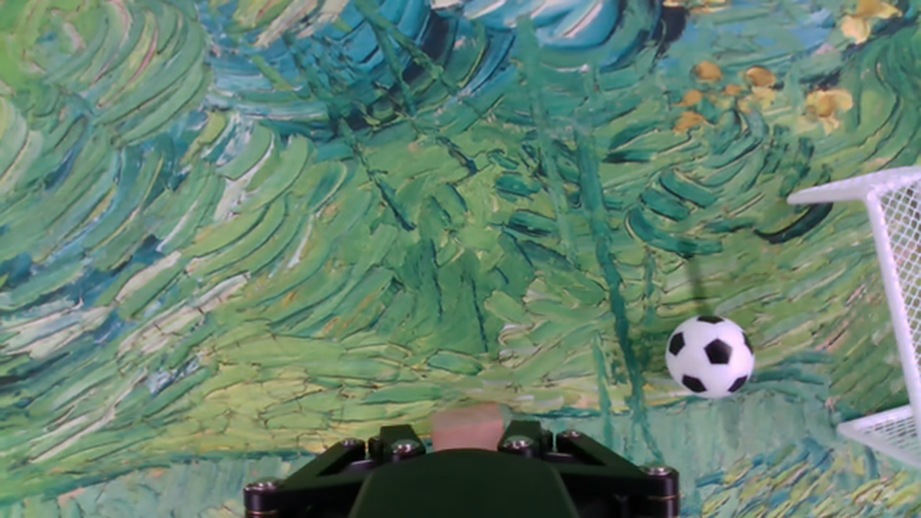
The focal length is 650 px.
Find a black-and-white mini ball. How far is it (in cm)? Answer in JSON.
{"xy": [708, 354], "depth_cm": 26.8}
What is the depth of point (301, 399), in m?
0.291
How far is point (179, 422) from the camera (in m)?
0.288
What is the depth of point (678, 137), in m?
0.297
